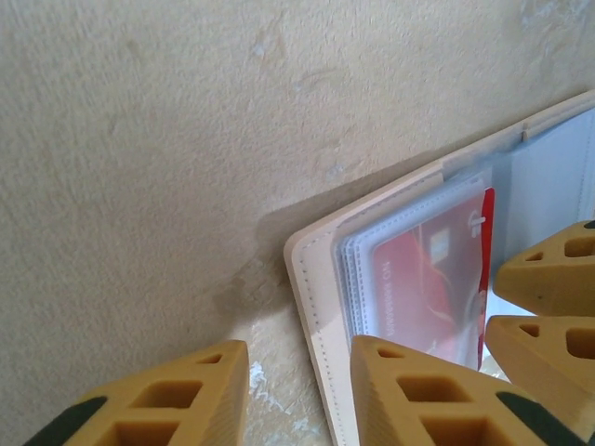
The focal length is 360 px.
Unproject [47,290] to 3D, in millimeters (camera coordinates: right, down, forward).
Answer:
(-49, 14, 72)

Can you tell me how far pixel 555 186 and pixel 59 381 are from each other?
0.602 ft

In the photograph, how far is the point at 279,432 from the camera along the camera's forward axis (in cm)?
11.9

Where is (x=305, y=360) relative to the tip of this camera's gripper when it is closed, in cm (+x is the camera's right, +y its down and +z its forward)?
(0.3, 1.0, 2.1)

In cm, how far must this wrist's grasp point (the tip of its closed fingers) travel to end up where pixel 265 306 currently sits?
1.5

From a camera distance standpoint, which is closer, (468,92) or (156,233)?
(156,233)

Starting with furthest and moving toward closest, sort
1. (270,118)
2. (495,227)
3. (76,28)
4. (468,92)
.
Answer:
1. (495,227)
2. (468,92)
3. (270,118)
4. (76,28)

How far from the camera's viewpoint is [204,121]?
0.077 metres

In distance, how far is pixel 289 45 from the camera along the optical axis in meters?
0.081

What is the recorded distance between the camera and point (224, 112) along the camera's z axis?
3.10 inches

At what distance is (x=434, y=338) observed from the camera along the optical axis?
5.01 inches

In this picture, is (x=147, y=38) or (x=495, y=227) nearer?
(x=147, y=38)

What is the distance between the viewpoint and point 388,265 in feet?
0.344

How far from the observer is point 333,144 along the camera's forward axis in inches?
3.74

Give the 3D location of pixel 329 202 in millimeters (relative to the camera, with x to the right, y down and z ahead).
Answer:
(10, -5, 100)

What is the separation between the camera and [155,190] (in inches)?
3.01

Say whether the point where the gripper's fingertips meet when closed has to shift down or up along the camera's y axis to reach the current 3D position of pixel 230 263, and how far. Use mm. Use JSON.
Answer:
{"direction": "up", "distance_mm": 24}

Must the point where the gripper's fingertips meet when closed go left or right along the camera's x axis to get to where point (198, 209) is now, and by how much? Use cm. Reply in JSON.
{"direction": "left", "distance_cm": 2.2}

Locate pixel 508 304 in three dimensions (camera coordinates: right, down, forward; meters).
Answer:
(0.093, 0.036, 0.156)

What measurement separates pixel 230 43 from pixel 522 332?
11.9 cm

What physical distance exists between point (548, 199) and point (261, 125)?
0.439 ft

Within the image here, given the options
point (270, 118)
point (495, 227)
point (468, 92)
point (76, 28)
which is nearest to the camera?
point (76, 28)

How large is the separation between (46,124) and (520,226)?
0.159 m

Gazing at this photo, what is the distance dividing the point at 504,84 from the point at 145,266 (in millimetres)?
125

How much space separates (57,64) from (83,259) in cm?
3.7

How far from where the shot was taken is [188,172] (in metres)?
0.079
